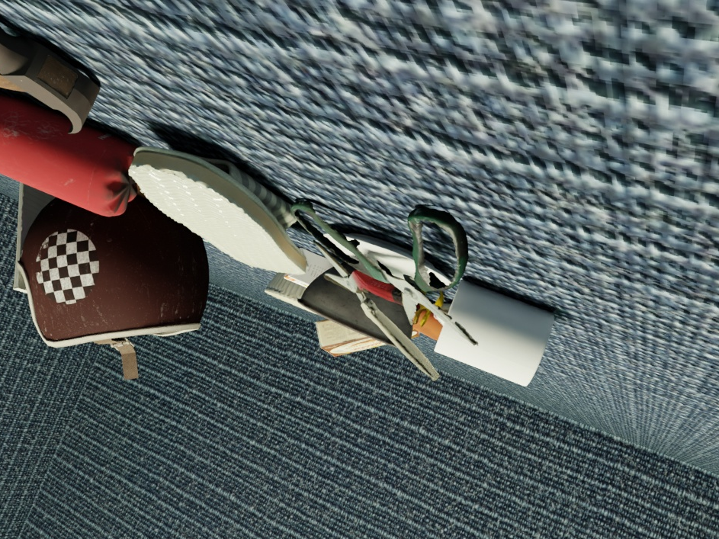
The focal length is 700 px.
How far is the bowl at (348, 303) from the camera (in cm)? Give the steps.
Edges: (311, 282), (407, 336)
Actual span across the view ≈ 13.2 cm
Span in pixels = √((407 - 311)² + (336 - 282)²) = 110 px
Depth = focal length · actual span / span in pixels = 700 · 13.2 / 110 = 84.0 cm
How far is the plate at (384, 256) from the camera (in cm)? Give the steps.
Edges: (327, 234), (448, 284)
Actual span across the view ≈ 12.6 cm
Span in pixels = √((448 - 327)² + (284 - 234)²) = 131 px
Depth = focal length · actual span / span in pixels = 700 · 12.6 / 131 = 67.3 cm
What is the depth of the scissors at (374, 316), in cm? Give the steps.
Edges: (319, 244), (436, 379)
Actual span across the view ≈ 18.1 cm
Span in pixels = √((436 - 319)² + (379 - 244)²) = 179 px
Depth = focal length · actual span / span in pixels = 700 · 18.1 / 179 = 70.8 cm
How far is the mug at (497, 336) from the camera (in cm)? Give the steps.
Edges: (448, 312), (545, 349)
Actual span across the view ≈ 10.0 cm
Span in pixels = √((545 - 448)² + (349 - 312)²) = 104 px
Depth = focal length · actual span / span in pixels = 700 · 10.0 / 104 = 67.3 cm
